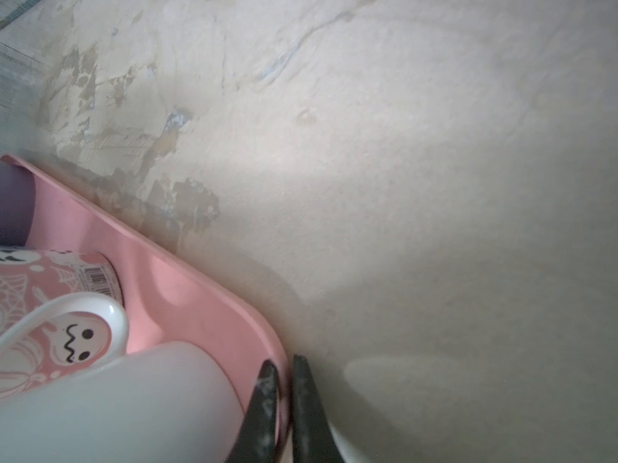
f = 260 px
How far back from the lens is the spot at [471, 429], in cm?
About 7.8 cm
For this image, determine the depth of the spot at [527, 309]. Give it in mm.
About 75 mm
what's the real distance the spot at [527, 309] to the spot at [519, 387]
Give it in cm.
About 1.9 cm
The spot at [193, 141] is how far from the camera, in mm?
About 136 mm
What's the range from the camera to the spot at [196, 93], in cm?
About 13.8 cm
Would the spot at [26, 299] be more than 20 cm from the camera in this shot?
No
